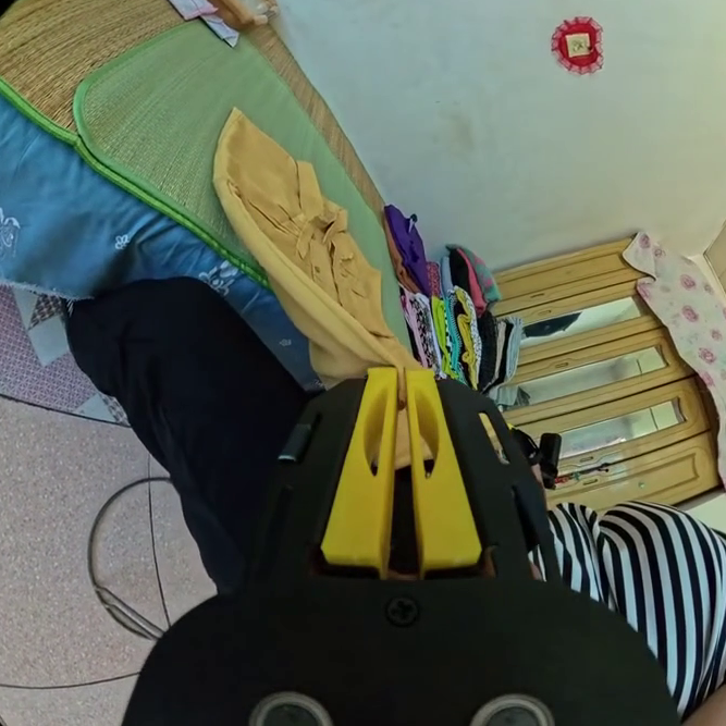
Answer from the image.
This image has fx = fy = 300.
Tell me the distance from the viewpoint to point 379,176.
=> Approx. 158.9 cm.
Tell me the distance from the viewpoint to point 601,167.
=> Approx. 133.2 cm.
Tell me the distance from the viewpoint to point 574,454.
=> Approx. 175.3 cm.
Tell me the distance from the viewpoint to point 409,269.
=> Approx. 147.5 cm.
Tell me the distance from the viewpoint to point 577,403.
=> Approx. 183.8 cm.
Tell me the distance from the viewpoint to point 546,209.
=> Approx. 177.1 cm.
